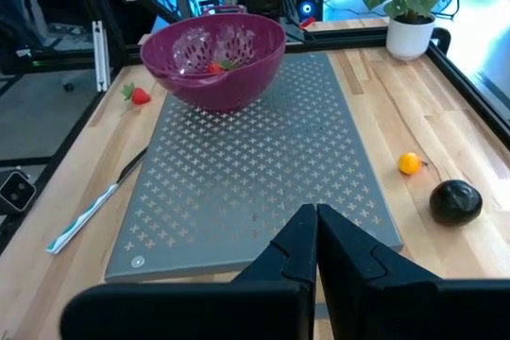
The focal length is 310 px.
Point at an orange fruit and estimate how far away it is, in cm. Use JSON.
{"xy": [410, 161], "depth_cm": 44.0}
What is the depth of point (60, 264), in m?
0.37
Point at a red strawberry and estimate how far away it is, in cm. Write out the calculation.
Pixel: (135, 94)
Opposite edges: (124, 88), (146, 102)
Size in pixels = sqrt((146 - 124)^2 + (102 - 88)^2) = 26 px
Real size: about 4.8 cm
Depth = focal length * real size / size in pixels = 310 * 4.8 / 26 = 57.2 cm
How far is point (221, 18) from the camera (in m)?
0.37
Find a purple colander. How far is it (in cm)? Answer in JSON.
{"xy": [238, 38], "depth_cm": 37.3}
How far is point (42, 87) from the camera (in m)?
2.37
